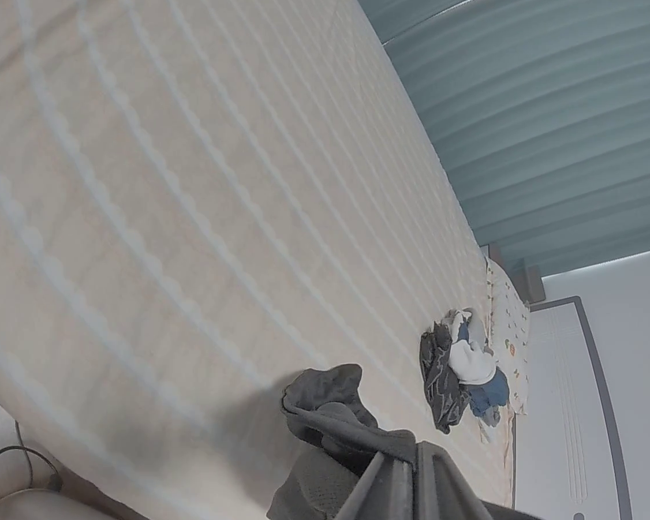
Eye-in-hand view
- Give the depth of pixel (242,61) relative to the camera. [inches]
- 17.9 in
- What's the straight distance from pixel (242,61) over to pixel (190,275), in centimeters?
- 36.4 cm
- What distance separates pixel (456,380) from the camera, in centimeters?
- 61.2 cm
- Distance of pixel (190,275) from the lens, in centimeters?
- 31.2 cm
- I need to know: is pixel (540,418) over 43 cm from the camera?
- Yes
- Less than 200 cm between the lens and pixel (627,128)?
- Yes
